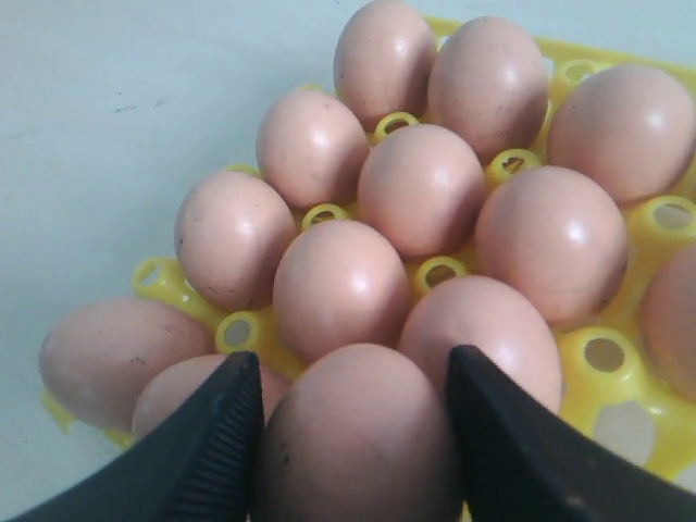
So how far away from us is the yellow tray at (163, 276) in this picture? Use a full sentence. From the lens, the yellow tray at (163, 276) is about 0.192 m away.
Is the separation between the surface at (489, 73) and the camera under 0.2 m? yes
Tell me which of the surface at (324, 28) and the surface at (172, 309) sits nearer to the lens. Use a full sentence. Looking at the surface at (324, 28) and the surface at (172, 309), what sits nearer the lens is the surface at (172, 309).
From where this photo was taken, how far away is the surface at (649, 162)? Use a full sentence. Relative to the camera, the surface at (649, 162) sits at a depth of 0.149 m.
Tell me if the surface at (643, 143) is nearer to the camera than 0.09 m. no
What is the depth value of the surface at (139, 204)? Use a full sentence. The camera is separated from the surface at (139, 204) by 0.270 m.
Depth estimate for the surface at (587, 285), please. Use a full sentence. The camera depth at the surface at (587, 285) is 0.137 m.
